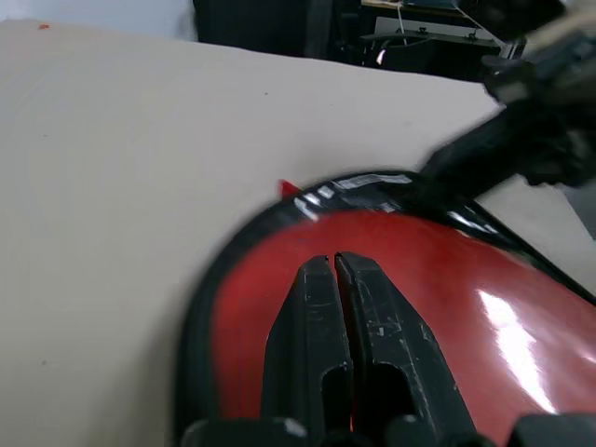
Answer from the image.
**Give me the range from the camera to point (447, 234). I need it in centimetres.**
18.8

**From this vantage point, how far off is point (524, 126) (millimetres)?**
188

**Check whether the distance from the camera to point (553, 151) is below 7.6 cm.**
No.

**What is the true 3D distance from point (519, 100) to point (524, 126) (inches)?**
0.5

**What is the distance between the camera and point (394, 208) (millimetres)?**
208

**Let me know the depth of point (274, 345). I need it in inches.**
2.7

